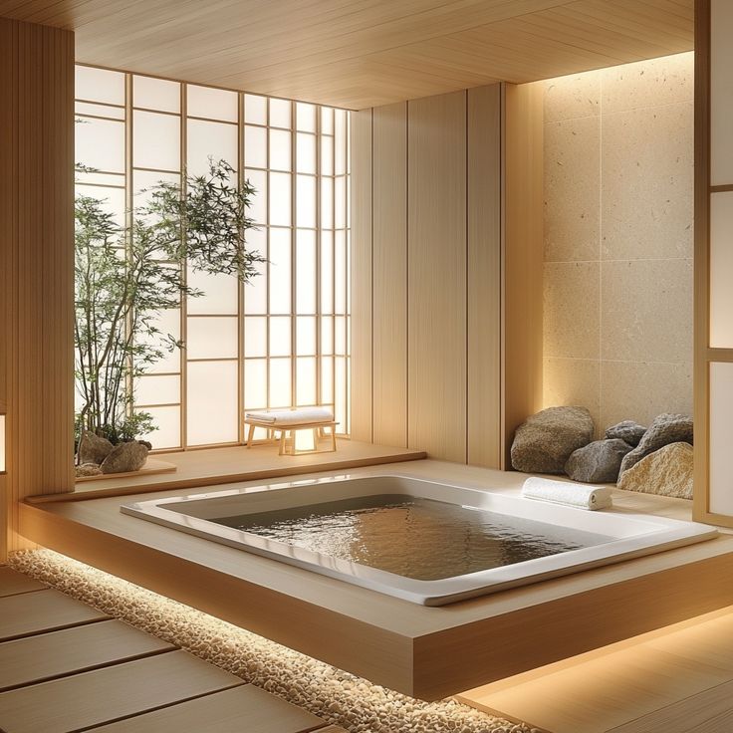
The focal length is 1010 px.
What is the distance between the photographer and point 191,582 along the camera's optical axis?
3.91 metres

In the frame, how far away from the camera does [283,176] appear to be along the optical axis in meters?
7.65

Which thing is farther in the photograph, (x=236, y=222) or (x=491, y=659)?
(x=236, y=222)

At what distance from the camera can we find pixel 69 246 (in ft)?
17.4

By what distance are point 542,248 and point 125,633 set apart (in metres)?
3.83

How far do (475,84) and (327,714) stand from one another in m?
4.38

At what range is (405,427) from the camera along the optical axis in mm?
7027

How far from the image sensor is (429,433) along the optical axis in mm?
6840

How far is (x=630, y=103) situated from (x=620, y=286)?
1.10 metres

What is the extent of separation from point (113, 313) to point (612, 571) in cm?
376

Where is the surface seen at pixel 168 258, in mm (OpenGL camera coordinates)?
(-1355, 741, -6898)

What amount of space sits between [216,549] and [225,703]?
37.6 inches

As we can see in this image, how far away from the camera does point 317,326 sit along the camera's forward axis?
7.91 m

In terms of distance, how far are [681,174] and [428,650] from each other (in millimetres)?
3798

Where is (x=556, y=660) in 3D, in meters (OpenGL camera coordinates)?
(0.64, -0.99, -3.38)

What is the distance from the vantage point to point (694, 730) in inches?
118

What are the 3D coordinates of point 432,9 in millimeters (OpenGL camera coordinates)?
(314, 1691, -4766)

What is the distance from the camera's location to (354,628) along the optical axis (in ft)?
10.4

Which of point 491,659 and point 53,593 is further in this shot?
point 53,593

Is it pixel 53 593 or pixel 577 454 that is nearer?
pixel 53 593

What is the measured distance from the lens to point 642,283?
6.04 meters

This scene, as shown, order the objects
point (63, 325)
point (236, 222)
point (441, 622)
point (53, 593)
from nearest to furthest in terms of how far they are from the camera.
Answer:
1. point (441, 622)
2. point (53, 593)
3. point (63, 325)
4. point (236, 222)

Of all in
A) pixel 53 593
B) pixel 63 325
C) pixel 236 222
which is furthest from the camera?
pixel 236 222
